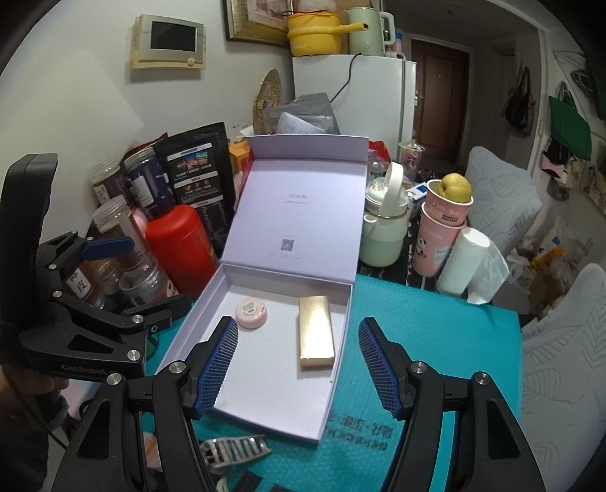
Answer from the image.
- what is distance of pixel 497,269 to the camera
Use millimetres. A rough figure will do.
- 280 mm.
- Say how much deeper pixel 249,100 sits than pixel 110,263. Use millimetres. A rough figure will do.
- 386 mm.
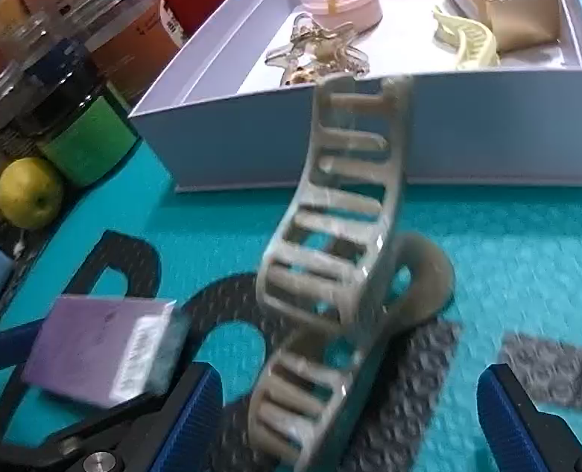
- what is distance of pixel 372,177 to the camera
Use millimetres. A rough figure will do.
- 126 mm.
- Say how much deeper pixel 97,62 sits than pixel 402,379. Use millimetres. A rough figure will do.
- 158 mm.
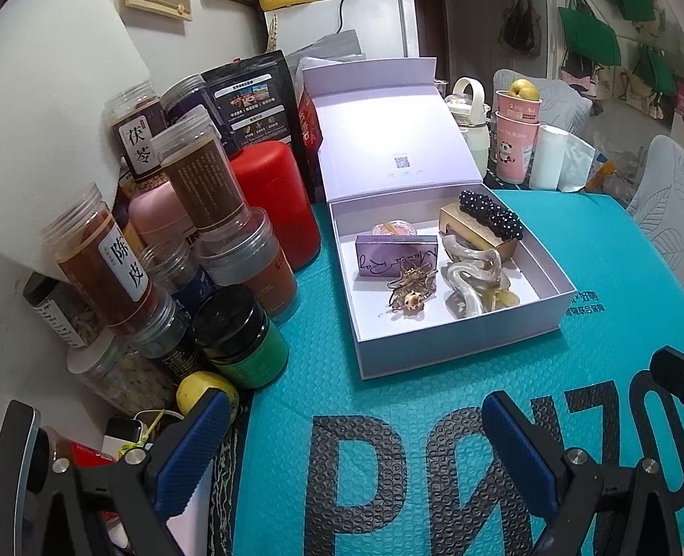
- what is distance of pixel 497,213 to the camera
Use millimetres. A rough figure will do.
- 321 mm.
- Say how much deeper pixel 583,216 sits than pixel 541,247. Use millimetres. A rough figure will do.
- 111 mm.
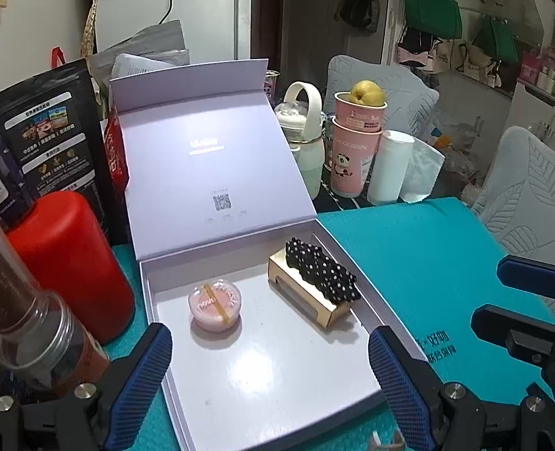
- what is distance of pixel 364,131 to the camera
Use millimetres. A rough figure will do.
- 459 mm.
